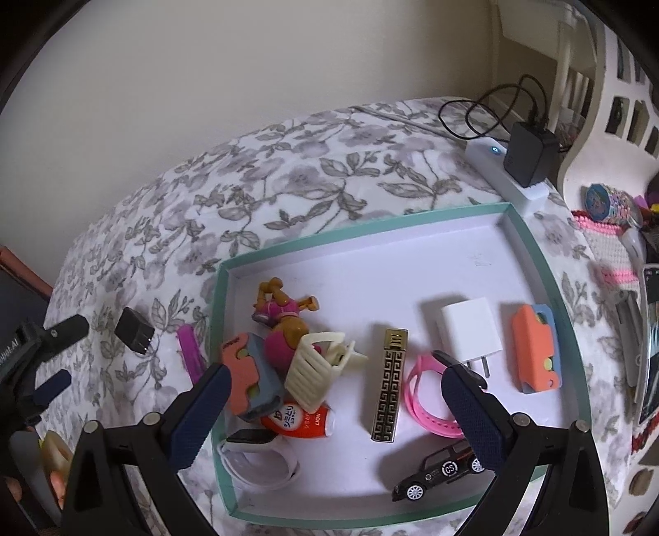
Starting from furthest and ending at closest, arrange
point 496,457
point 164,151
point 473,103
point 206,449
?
point 164,151
point 473,103
point 206,449
point 496,457

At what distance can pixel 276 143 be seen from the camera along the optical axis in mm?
369

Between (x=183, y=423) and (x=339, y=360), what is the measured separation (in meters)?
0.103

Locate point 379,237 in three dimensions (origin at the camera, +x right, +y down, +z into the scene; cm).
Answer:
(4.2, -4.9, 22.7)

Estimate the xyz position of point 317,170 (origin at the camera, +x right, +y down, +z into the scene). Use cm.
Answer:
(-2.2, -15.8, 30.7)

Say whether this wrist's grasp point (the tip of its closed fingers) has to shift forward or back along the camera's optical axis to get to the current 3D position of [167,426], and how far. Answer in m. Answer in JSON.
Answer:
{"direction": "back", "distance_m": 0.070}

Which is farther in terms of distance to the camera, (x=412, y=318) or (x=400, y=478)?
(x=412, y=318)

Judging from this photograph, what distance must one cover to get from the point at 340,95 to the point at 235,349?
46.7 cm

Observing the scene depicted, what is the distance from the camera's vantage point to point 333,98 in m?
0.383

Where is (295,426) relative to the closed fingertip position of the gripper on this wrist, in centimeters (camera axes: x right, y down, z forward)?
(-2.9, 5.9, 3.1)

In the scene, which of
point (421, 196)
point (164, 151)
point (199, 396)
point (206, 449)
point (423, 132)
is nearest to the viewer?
point (199, 396)

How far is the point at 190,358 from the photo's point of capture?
0.724ft

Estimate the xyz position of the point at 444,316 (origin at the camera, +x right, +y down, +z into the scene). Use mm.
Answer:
(78, 18, 168)

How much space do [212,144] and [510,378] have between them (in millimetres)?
613

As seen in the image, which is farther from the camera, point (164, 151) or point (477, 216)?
point (164, 151)

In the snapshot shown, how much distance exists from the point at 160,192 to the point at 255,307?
1.378 feet

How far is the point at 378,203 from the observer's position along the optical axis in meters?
0.262

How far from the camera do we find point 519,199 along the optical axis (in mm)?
210

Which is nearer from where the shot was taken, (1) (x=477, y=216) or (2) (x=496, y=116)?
(1) (x=477, y=216)

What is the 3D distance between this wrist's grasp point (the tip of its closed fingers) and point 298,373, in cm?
4.2

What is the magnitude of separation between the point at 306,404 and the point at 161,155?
0.605 meters

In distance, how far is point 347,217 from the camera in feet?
0.859

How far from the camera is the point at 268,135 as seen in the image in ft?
1.283

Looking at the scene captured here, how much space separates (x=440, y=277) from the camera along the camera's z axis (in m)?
0.208

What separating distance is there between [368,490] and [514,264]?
23.3cm

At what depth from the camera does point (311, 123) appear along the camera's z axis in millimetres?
378

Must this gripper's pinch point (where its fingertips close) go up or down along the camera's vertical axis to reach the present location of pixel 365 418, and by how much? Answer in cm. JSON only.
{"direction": "down", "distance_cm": 5.9}
